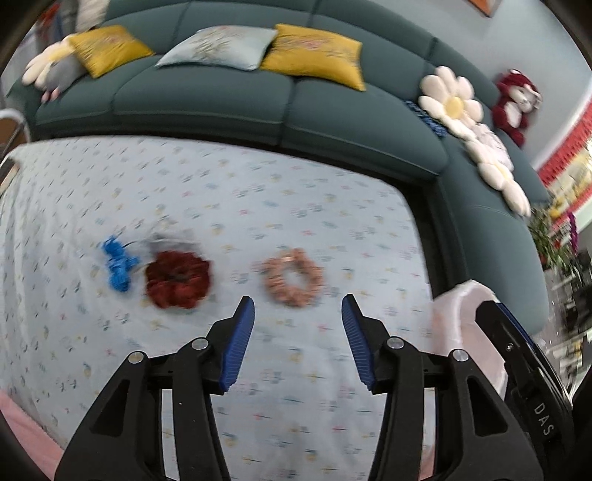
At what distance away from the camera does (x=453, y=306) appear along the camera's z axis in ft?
0.96

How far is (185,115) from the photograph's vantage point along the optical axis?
0.63m

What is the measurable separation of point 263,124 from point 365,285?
630 millimetres

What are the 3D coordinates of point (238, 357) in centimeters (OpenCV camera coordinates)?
(-2.4, 4.8, 8.3)

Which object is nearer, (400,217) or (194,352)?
(194,352)

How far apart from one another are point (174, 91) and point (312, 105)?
488 millimetres

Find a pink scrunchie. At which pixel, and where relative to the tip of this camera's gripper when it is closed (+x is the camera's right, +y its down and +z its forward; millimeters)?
(294,278), offset (-3, 14, 163)

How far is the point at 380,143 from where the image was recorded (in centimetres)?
73.4

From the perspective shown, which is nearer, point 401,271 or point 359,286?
point 359,286

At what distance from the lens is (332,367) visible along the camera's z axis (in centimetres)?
24.4

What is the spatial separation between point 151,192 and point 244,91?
0.53 metres

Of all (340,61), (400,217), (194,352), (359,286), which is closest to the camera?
(194,352)

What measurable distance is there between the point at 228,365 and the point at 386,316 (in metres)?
0.28

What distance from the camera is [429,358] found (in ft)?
0.23

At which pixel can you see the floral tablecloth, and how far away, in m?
(222,192), 0.332 m

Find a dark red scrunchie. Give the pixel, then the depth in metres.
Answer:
(178, 279), 0.231 metres

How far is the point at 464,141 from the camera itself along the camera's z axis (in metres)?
0.91

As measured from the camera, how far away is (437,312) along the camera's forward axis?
0.31 metres

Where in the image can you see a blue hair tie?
[118, 264]

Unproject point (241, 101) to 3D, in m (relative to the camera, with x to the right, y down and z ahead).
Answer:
(-0.183, -0.456, 0.631)

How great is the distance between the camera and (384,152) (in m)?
0.76
